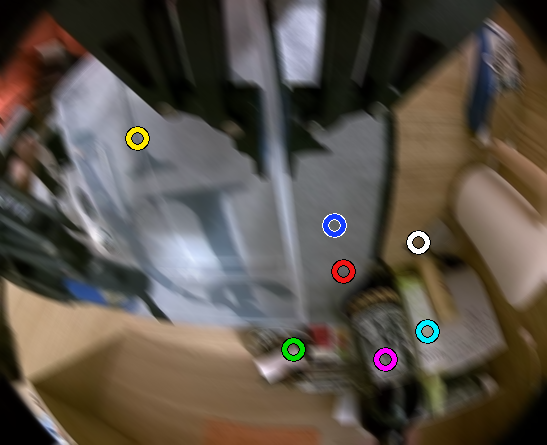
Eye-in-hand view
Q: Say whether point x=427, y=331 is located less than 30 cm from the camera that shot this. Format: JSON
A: {"result": true}
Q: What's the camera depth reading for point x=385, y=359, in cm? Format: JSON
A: {"result_cm": 14.8}
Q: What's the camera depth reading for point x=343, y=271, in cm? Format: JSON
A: {"result_cm": 24.0}
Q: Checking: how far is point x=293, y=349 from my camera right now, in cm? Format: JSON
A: {"result_cm": 28.4}
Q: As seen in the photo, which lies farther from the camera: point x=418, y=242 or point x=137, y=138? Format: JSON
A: {"result": "point x=418, y=242"}
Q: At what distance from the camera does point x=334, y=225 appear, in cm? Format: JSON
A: {"result_cm": 20.8}
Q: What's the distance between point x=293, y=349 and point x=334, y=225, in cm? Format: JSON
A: {"result_cm": 20.9}
